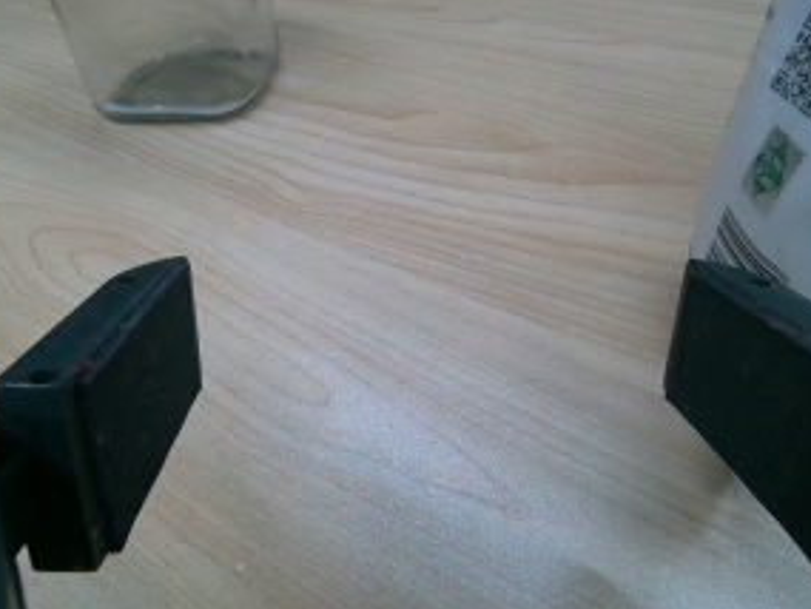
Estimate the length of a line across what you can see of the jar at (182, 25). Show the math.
Physical span: about 8.1 cm
Edges: (61, 25), (277, 25)
Span in the image = 277 - 61 = 216 px
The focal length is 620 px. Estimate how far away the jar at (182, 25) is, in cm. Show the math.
Depth = focal length * physical span / span in the image = 620 * 8.1 / 216 = 23.2 cm
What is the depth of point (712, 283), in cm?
8.5
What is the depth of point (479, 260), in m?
0.181
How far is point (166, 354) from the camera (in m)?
0.085
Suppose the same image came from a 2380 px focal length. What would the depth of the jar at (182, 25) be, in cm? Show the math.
Depth = focal length * physical span / span in the image = 2380 * 8.1 / 216 = 89.2 cm
